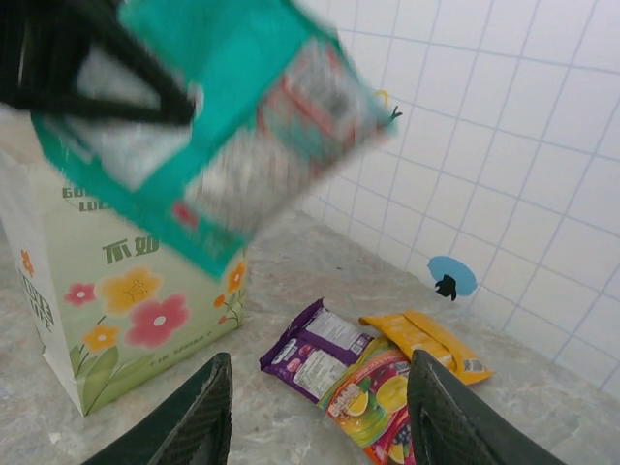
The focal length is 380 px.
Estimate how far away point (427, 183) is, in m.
0.637
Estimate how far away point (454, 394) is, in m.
0.069
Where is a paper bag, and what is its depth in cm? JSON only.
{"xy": [123, 309], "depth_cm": 34.1}
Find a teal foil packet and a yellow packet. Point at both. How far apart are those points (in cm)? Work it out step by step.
Teal foil packet: at (287, 108), depth ≈ 17.4 cm
Yellow packet: at (410, 329), depth ≈ 48.0 cm
Difference across the image ≈ 22.4 cm
Depth difference = 48.0 − 17.4 = 30.6 cm
Distance = √(difference across the image² + depth difference²) = √(22.4² + 30.6²) = 37.9 cm
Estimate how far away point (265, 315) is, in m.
0.540
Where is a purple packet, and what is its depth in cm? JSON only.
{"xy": [320, 344], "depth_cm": 45.8}
